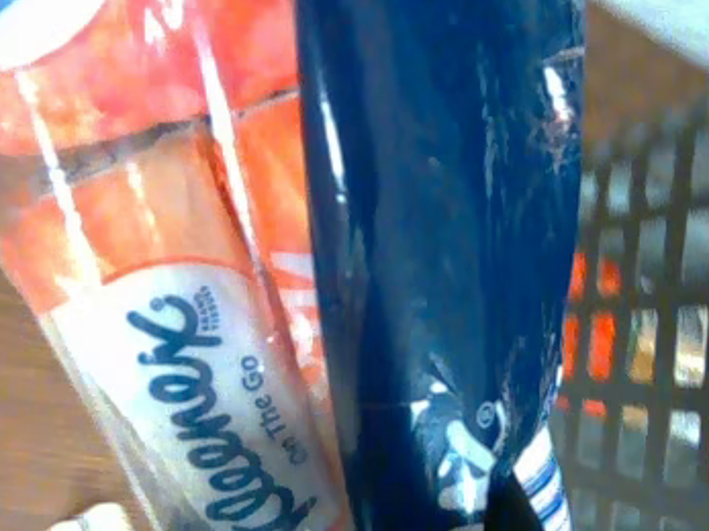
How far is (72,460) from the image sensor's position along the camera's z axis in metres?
0.293

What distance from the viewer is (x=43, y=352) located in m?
0.293

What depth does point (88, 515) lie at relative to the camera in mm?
289

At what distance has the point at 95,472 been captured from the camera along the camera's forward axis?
295 millimetres

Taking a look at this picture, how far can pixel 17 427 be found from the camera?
285 millimetres

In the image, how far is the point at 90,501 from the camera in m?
0.293

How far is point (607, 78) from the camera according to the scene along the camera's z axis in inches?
17.47
